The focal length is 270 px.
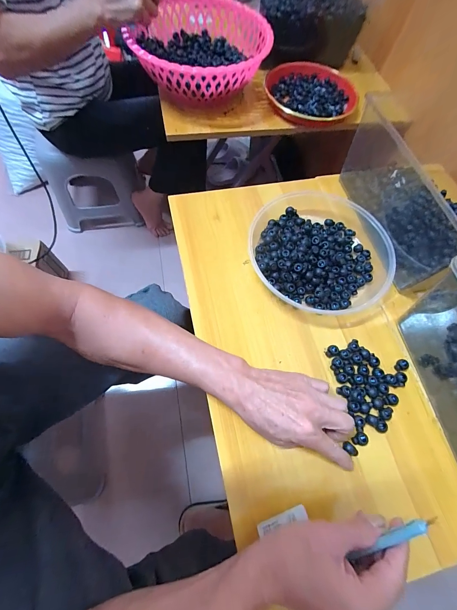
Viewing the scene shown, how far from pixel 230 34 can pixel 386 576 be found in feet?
2.993

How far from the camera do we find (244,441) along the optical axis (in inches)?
13.84

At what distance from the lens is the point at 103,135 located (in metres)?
0.826

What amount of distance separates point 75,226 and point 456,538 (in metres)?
1.251

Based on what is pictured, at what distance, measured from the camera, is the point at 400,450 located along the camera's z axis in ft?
1.126

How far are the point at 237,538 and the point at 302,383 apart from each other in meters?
0.185

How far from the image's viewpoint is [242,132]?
23.47 inches

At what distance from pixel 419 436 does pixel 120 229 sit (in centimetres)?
107.5

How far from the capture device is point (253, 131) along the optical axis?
0.598 m

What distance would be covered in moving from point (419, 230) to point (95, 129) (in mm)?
892

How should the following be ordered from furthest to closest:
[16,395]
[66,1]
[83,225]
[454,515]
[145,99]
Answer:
[83,225]
[145,99]
[66,1]
[16,395]
[454,515]

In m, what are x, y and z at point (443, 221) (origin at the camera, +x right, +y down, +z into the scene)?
(0.371, -0.144, 0.463)

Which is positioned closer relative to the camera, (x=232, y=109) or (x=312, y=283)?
(x=312, y=283)

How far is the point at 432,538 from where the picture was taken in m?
0.307

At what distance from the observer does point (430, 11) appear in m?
0.657

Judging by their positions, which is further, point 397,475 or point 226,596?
point 397,475

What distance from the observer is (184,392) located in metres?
0.941

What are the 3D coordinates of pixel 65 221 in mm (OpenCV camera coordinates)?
(-618, -314, 1017)

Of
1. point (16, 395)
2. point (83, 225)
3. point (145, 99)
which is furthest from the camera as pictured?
point (83, 225)

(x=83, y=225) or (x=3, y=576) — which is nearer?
(x=3, y=576)

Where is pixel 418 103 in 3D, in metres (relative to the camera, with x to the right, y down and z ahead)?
(0.560, -0.594, 0.793)

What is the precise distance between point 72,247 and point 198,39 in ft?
2.643

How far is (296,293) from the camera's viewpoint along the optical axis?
1.346ft
